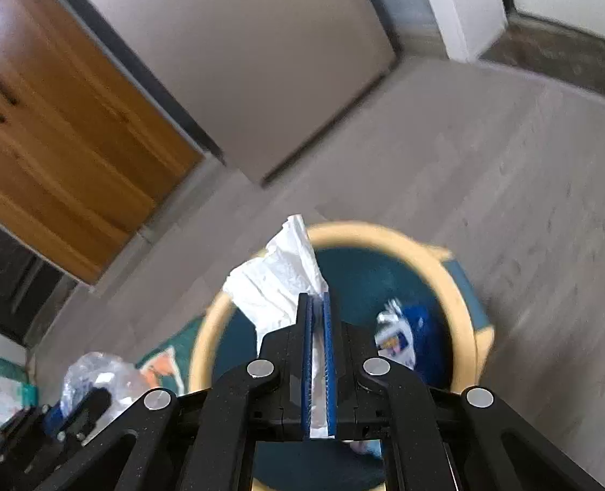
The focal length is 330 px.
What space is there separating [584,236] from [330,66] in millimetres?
679

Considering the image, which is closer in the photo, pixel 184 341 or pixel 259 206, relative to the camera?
pixel 184 341

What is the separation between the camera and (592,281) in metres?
0.35

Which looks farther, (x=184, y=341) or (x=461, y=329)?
(x=184, y=341)

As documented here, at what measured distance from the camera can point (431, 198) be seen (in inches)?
22.82

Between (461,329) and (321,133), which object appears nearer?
(461,329)

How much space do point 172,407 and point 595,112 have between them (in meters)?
0.80

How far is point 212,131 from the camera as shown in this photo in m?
0.69

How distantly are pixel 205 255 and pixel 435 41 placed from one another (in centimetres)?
86.1

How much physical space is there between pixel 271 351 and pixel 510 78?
844 millimetres

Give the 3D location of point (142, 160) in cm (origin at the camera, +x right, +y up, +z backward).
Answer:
(-46.5, 23.7, -85.8)

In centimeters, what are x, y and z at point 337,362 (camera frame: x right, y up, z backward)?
(0.9, -3.2, -8.6)

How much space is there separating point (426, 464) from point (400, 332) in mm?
275

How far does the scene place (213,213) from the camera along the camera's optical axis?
0.92 meters

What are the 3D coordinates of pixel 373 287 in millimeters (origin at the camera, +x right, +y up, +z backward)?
(74, -44, -346)

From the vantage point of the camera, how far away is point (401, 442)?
55mm

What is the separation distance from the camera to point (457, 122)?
63.5cm

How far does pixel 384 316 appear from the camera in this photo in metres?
0.35

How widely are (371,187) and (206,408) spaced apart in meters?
0.64

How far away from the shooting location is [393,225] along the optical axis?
0.59 meters

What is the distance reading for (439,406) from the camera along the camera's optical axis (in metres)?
0.07

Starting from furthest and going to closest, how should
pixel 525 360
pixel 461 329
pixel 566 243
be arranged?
pixel 566 243, pixel 525 360, pixel 461 329

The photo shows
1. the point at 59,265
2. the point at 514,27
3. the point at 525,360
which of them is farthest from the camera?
the point at 59,265
